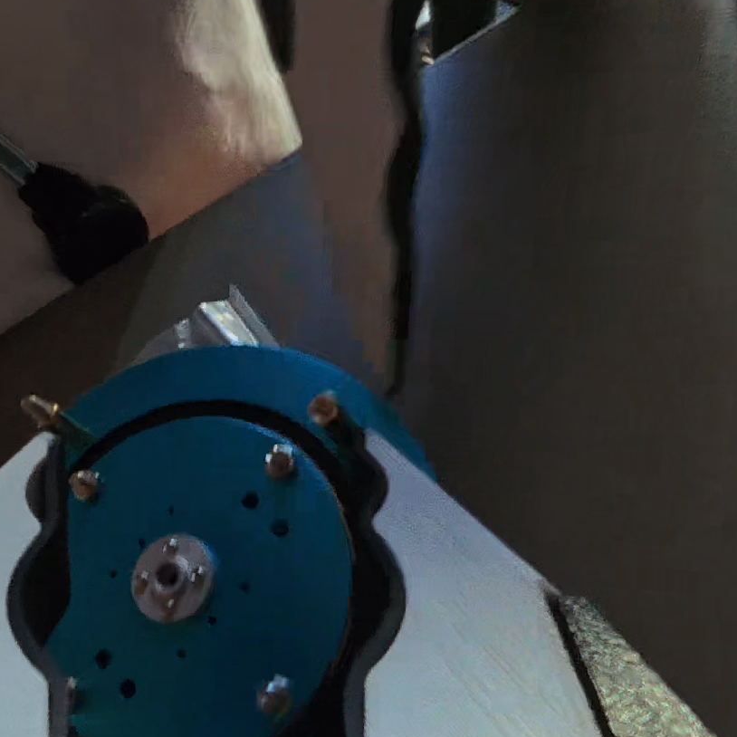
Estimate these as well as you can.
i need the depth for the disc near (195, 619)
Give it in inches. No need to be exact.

Roughly 6 inches.

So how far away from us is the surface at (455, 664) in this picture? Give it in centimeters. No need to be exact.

Close to 8 centimeters.

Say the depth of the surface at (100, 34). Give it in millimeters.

212 millimeters, roughly.

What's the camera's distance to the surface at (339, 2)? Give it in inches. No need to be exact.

Depth: 6 inches.

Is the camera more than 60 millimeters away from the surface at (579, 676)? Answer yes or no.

Yes.

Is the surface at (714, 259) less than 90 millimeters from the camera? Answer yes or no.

No.

